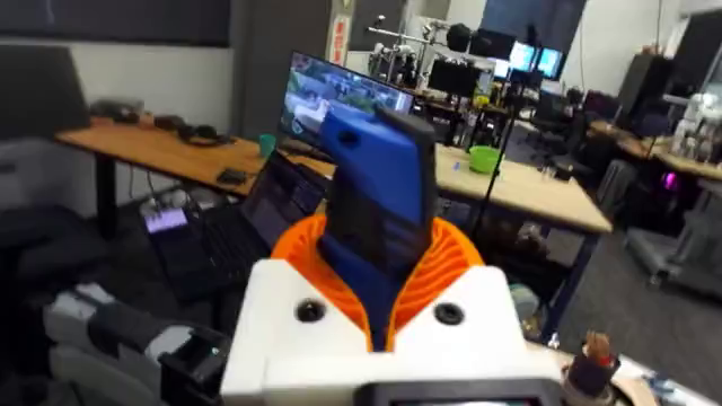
Pixel column 602, row 49: how much farther than pixel column 633, row 273 (centimeters)?
266 centimeters
Pixel column 278, row 82: how much farther than pixel column 213, row 206 (centimeters)?
198 centimeters
Pixel column 486, row 253: how much farther than pixel column 87, row 363 (centimeters)?
187 centimeters
Compute the depth of pixel column 53, row 158 in camera coordinates. In centimeters, please.
221 centimeters
